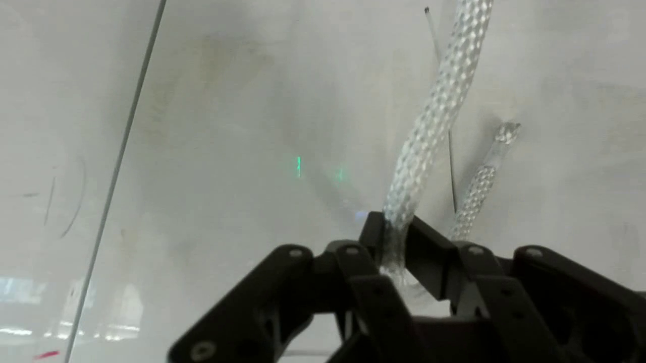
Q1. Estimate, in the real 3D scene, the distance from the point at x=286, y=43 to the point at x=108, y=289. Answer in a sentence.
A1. The distance is about 26.4 cm.

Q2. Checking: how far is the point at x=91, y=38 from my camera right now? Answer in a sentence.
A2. It's about 36.5 cm away.

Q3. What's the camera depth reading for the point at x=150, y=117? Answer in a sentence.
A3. The point at x=150, y=117 sits about 33.1 cm away.

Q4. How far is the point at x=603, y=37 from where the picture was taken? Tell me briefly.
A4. 30.0 cm from the camera.

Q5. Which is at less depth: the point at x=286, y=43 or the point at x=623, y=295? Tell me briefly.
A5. The point at x=623, y=295, by the look of it.

